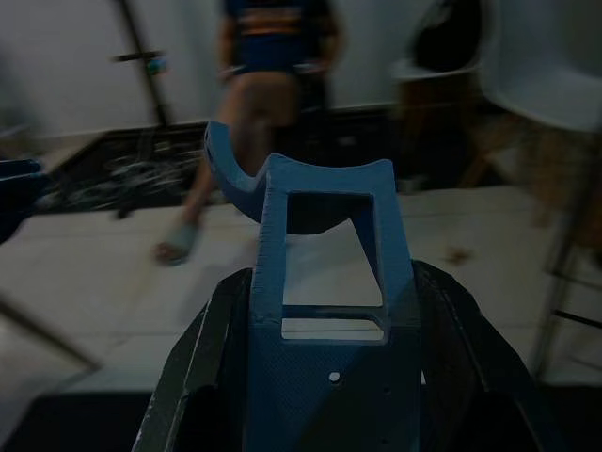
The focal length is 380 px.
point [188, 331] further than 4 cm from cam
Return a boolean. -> true
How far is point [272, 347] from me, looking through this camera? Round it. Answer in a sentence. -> It's roughly 8 cm from the lens.
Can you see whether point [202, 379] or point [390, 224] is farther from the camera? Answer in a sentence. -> My answer is point [390, 224].
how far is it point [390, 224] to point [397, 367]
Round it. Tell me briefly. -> Best guess: 3 cm.
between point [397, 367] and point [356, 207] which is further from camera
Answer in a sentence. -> It would be point [356, 207].
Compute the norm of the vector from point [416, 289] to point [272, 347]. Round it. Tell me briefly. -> Estimated: 4 cm.
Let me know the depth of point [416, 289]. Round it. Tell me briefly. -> Around 9 cm.
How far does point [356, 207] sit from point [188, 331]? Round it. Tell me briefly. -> Around 6 cm.
